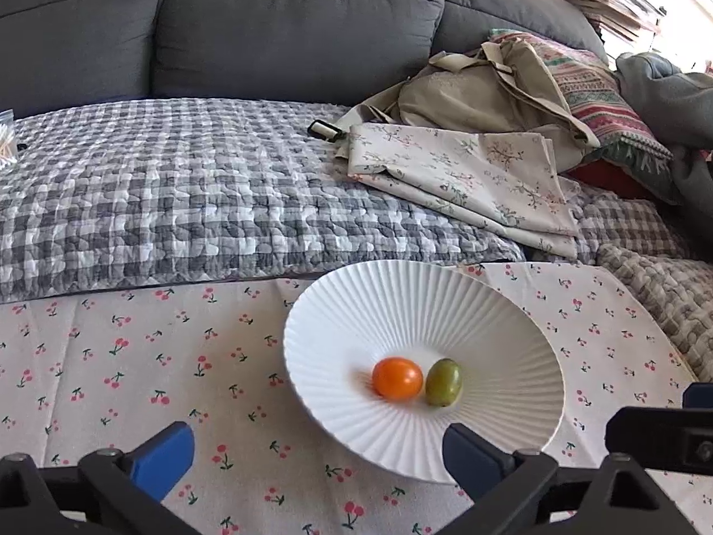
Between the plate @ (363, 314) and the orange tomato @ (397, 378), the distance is 73 mm.
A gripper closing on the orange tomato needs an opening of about 37 mm.
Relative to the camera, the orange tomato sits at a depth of 294 mm.
